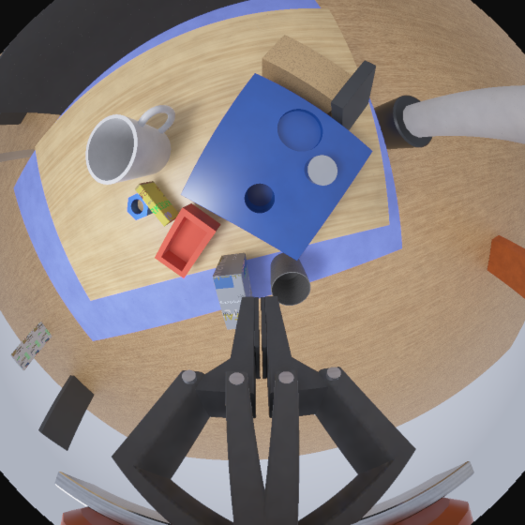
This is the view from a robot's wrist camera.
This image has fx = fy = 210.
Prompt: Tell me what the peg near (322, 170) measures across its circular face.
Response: 3 centimeters.

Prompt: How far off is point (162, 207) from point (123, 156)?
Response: 11 centimeters.

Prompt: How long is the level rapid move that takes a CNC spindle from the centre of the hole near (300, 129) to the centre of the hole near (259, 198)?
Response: 9 centimeters.

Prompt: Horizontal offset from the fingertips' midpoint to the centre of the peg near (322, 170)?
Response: 10 centimeters.

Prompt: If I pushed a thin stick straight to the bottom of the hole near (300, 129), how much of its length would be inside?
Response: 1 centimeter.

